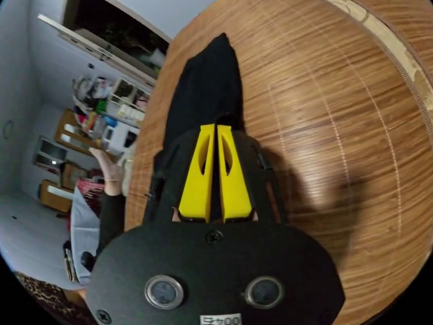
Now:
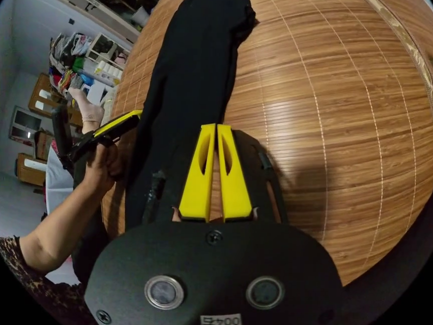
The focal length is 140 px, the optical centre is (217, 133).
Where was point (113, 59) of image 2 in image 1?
[134, 102]
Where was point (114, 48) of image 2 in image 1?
[135, 92]
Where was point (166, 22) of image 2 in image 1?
[168, 97]
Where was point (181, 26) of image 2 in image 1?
[176, 119]
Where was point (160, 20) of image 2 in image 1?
[164, 90]
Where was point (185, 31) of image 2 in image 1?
[179, 130]
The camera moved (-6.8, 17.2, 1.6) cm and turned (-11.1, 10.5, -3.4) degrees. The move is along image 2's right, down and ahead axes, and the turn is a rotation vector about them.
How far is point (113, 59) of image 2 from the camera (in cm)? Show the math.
In image 1: (134, 102)
Lens distortion: too large to triangulate
Depth ≈ 163.2 cm
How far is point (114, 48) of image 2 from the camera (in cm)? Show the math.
In image 1: (135, 92)
Lens distortion: too large to triangulate
Depth ≈ 159.1 cm
